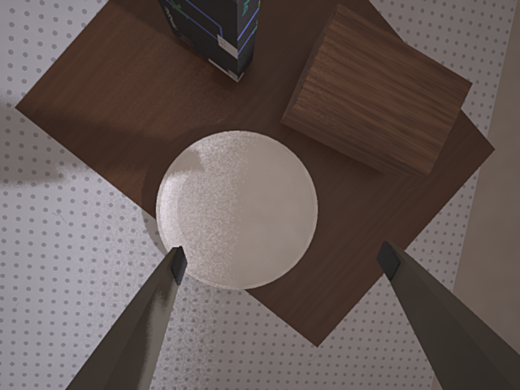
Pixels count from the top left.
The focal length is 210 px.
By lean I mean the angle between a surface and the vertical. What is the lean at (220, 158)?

90°

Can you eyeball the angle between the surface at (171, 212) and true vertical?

65°

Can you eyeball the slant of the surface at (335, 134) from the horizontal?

90°

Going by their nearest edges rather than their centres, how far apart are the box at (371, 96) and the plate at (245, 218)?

1.8 cm

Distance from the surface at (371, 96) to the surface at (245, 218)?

13.4 cm

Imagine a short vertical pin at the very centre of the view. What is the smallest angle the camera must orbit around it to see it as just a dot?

8°

